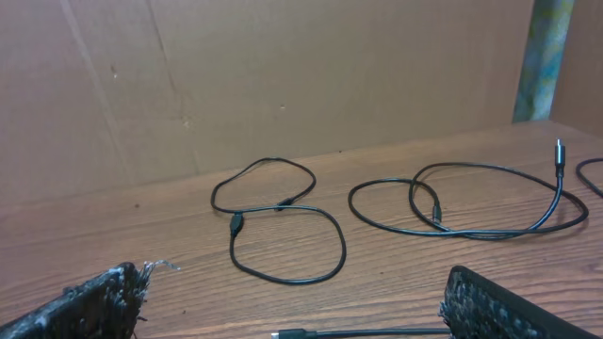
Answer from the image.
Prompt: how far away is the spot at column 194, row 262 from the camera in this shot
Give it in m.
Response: approximately 0.394 m

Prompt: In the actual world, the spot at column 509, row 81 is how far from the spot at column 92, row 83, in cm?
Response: approximately 80.1 cm

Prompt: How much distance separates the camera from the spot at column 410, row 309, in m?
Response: approximately 0.285 m

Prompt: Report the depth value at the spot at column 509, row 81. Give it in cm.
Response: approximately 60.0 cm

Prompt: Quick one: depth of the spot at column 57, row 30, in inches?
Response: approximately 20.7 in

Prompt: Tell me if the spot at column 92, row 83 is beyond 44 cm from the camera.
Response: yes

